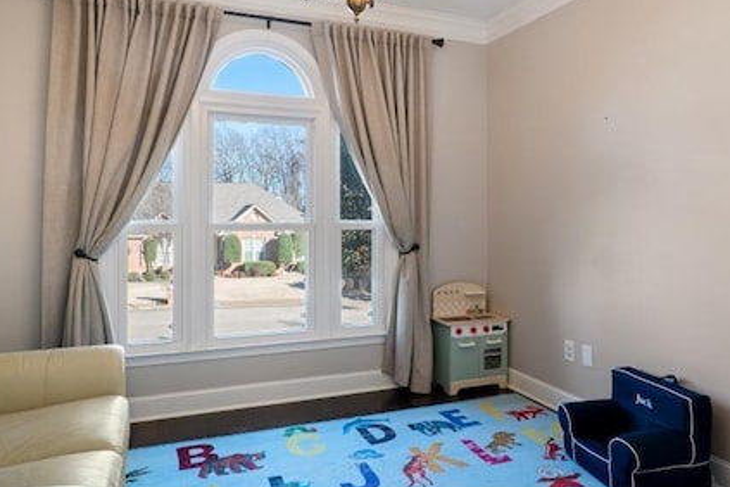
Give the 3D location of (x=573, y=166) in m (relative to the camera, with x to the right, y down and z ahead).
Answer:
(1.32, -0.48, 3.22)

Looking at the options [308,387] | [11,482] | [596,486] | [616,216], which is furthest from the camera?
[308,387]

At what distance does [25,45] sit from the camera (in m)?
2.99

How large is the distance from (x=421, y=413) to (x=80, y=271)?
226cm

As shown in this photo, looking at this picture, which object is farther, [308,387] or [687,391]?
[308,387]

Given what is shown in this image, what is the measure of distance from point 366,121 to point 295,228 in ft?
2.96

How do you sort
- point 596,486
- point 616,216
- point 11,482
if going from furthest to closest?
point 616,216
point 596,486
point 11,482

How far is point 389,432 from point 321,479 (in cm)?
65

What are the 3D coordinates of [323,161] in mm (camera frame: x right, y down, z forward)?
(-294, -582, 3667)

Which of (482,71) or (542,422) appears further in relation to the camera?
(482,71)

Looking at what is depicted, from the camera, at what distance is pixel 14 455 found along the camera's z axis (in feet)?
5.78

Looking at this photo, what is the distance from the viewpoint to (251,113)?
11.4ft

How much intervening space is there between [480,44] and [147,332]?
324 cm

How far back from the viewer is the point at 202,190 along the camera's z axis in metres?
3.37

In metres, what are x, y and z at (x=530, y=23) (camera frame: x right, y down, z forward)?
(1.16, -1.53, 3.59)

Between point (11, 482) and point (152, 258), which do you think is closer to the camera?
point (11, 482)

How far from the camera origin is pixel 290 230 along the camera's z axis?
365cm

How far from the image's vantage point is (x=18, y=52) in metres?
2.97

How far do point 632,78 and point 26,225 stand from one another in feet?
11.6

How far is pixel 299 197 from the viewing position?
3.68 meters

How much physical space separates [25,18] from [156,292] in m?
1.76

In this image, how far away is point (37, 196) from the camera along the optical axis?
3.02 m

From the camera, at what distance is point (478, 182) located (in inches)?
161
